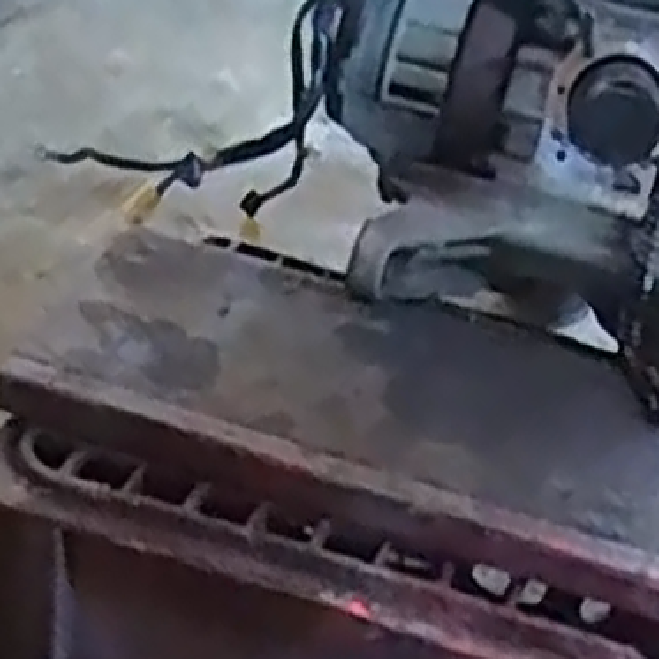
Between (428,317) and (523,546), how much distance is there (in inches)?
8.03

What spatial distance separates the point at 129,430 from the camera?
62.6cm

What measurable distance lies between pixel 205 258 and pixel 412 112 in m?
0.157

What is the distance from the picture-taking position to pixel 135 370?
645 mm

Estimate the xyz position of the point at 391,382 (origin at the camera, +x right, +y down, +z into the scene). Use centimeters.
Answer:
(3.3, 2.9, 67.3)

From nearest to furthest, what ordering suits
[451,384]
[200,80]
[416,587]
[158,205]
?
1. [416,587]
2. [451,384]
3. [158,205]
4. [200,80]

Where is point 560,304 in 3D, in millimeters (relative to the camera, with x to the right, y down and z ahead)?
(194, -21, 1041)

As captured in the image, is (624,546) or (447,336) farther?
(447,336)

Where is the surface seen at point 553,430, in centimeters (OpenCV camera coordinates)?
(12.0, 5.4, 66.8)

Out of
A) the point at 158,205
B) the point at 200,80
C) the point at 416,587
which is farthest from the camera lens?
the point at 200,80

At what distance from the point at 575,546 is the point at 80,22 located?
1.101 m

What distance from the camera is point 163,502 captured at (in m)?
0.605

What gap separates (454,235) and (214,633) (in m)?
0.267

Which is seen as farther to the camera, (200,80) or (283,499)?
(200,80)

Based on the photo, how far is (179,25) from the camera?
1.542 metres

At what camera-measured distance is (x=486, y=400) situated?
682 millimetres

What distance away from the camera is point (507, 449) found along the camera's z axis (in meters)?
0.641

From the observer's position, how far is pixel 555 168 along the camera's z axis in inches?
28.71

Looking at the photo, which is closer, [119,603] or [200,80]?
[119,603]

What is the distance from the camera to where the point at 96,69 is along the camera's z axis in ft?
4.908

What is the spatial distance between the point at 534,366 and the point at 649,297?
0.255 feet

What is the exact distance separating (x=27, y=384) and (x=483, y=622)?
251 millimetres

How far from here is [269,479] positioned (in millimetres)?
614
